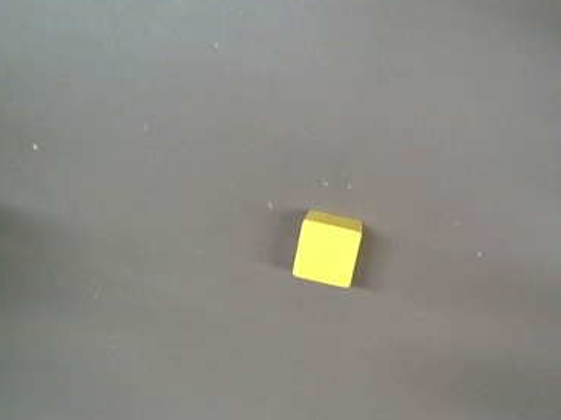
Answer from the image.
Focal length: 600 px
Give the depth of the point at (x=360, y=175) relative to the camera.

51.9 cm.

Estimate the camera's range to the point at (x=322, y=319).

54.9 cm.

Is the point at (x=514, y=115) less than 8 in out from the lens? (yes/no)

No.

